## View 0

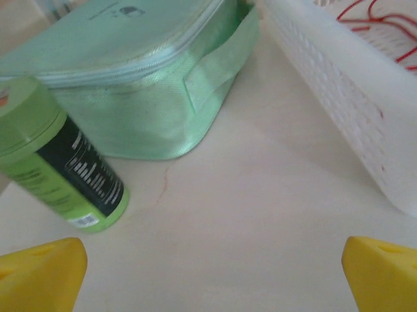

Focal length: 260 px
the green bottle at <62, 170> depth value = 15.0 cm.
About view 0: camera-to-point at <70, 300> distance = 8.7 cm.
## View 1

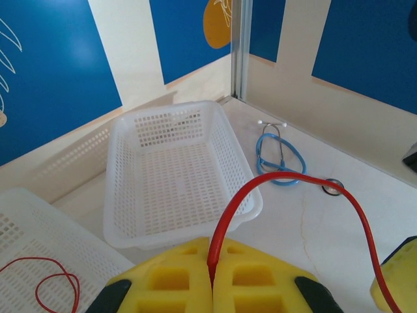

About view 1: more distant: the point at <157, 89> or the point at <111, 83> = The point at <157, 89>.
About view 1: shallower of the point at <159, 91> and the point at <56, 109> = The point at <56, 109>.
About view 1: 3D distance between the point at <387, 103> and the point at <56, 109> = 70.7 cm.
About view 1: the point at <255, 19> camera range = 70.0 cm.
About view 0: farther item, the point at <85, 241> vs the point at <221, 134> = The point at <221, 134>.
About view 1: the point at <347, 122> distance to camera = 66.1 cm.
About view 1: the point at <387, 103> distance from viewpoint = 57.0 cm.
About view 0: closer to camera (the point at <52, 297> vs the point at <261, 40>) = The point at <52, 297>.
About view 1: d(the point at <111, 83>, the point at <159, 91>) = 13.5 cm.
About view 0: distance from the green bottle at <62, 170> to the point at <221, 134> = 12.9 cm.
